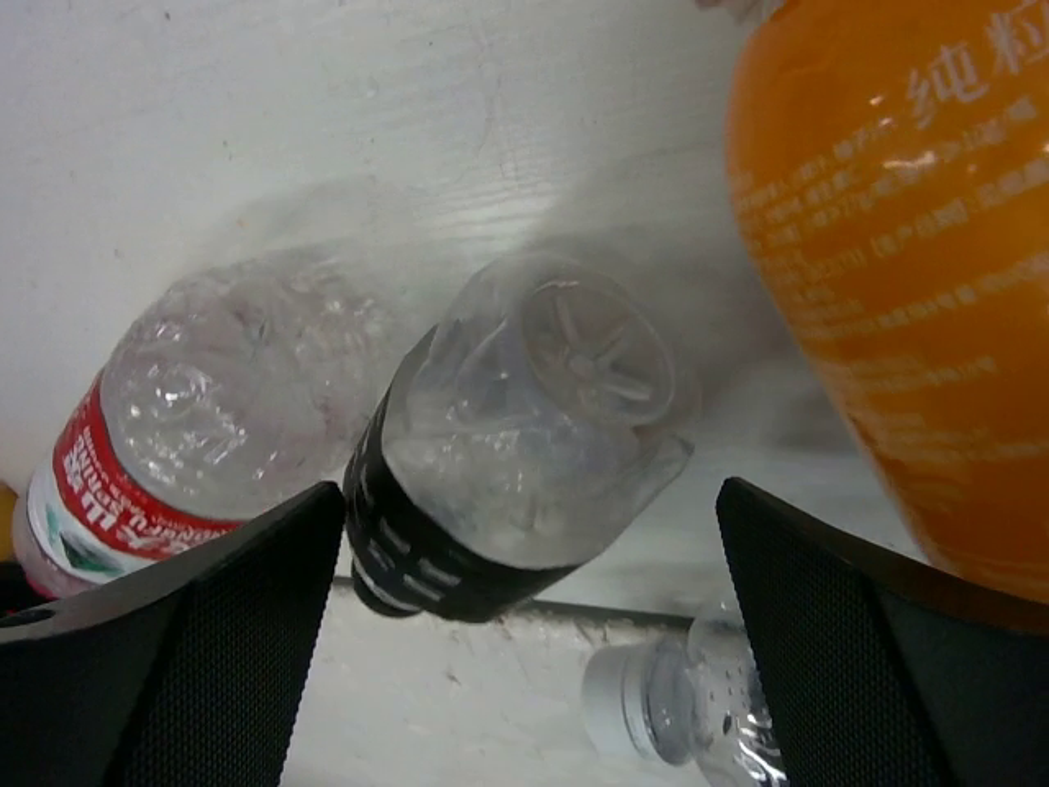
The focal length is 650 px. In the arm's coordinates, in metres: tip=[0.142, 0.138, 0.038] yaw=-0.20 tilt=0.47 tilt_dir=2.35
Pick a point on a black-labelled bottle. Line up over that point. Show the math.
Black-labelled bottle: pixel (492, 459)
Spot straight below the gripper: (531, 481)
Offset right in the image ≈ 0.001 m
Offset up in the image ≈ 0.024 m
Image right, in the arm's axes = (cos(yaw), sin(yaw)) = (cos(-0.20), sin(-0.20)) = (0.980, -0.199)
Image up, in the arm's axes = (-sin(yaw), cos(yaw)) = (0.199, 0.980)
Move = offset right × image right + offset up × image up = 0.001 × (0.980, -0.199) + 0.024 × (0.199, 0.980) = (0.006, 0.023) m
Goal = tip + move = (0.142, 0.138) + (0.006, 0.023) = (0.148, 0.161) m
Distance to move = √(0.006² + 0.023²) = 0.024 m
Lined up before the move (within 0.02 m)? 0.024 ≥ 0.02, so no
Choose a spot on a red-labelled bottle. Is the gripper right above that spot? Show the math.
Red-labelled bottle: pixel (164, 427)
Spot straight below the gripper: (531, 481)
Offset right in the image ≈ -0.083 m
Offset up in the image ≈ 0.010 m
Image right, in the arm's axes = (cos(yaw), sin(yaw)) = (cos(-0.20), sin(-0.20)) = (0.980, -0.199)
Image up, in the arm's axes = (-sin(yaw), cos(yaw)) = (0.199, 0.980)
Move = offset right × image right + offset up × image up = -0.083 × (0.980, -0.199) + 0.010 × (0.199, 0.980) = (-0.079, 0.026) m
Goal = tip + move = (0.142, 0.138) + (-0.079, 0.026) = (0.063, 0.164) m
Distance to move = √((-0.079)² + 0.026²) = 0.083 m
Lined up (within 0.02 m)? 0.083 ≥ 0.02, so no
